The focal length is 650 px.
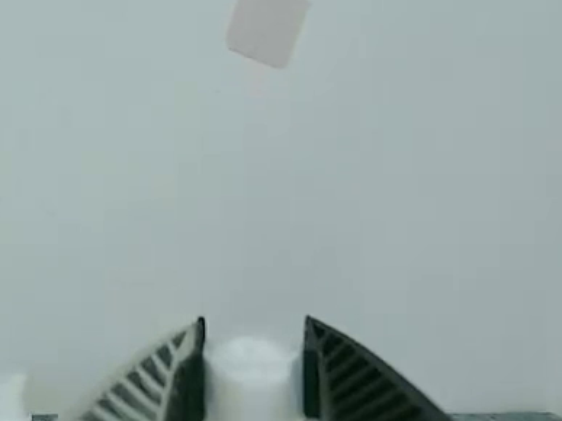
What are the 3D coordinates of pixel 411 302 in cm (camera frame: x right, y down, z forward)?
(13.9, 9.8, 69.1)

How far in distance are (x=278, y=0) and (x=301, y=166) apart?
141 mm

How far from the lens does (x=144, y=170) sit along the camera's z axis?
525 millimetres

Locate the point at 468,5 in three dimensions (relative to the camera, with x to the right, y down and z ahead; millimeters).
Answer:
(168, -184, 590)

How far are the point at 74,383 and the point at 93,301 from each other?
3.12 inches

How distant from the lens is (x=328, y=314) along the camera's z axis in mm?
650

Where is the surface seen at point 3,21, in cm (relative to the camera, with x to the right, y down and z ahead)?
(-18.8, -12.8, 45.0)

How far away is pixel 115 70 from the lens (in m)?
0.490

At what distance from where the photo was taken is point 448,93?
0.615 meters

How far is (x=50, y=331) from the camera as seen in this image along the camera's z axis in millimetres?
538

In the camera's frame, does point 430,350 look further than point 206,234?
Yes

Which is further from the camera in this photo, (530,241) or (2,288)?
(530,241)

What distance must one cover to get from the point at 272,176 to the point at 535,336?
0.429 metres

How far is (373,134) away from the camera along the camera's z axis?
60.0 cm

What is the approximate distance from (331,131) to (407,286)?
200 millimetres

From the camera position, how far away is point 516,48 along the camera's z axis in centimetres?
62.8

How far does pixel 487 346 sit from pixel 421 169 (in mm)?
260

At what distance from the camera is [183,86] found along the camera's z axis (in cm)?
51.4

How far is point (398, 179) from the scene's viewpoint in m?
0.628

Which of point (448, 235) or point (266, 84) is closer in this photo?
point (266, 84)

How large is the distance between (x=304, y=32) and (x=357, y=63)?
58mm
